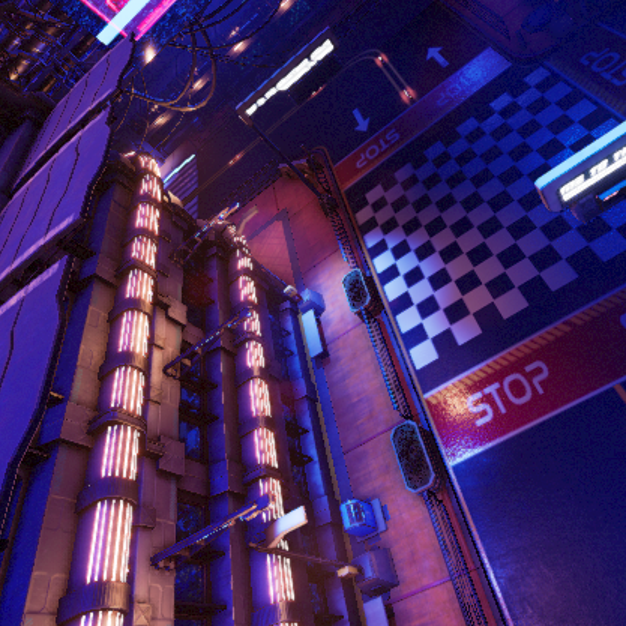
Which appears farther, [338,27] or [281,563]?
[338,27]

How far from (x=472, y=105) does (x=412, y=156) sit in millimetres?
3744

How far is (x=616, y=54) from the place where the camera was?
744 inches

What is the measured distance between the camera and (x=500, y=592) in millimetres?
12925

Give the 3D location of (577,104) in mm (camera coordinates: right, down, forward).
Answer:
(10958, -8653, 18978)

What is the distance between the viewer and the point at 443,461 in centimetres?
1560

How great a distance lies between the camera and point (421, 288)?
1957cm

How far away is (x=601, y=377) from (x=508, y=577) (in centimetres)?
618

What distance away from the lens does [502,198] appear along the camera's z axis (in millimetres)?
19119

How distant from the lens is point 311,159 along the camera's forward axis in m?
27.1

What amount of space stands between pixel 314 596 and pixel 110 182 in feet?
49.2

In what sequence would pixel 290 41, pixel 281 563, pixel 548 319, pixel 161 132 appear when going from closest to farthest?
pixel 281 563
pixel 548 319
pixel 290 41
pixel 161 132

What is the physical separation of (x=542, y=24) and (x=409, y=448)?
2102cm

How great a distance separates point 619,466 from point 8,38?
25438 mm

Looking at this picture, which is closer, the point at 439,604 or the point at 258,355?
the point at 439,604

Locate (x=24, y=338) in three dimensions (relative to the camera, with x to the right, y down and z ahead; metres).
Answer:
(-3.56, 0.30, 6.20)

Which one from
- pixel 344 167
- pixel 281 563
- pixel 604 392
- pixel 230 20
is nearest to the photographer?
pixel 281 563

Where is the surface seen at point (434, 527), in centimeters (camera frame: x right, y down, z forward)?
(341, 591, 1335)

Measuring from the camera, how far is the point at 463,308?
1786 cm

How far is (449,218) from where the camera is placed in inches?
804

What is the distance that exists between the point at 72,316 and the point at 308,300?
10.9 meters

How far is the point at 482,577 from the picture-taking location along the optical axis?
13.2 metres
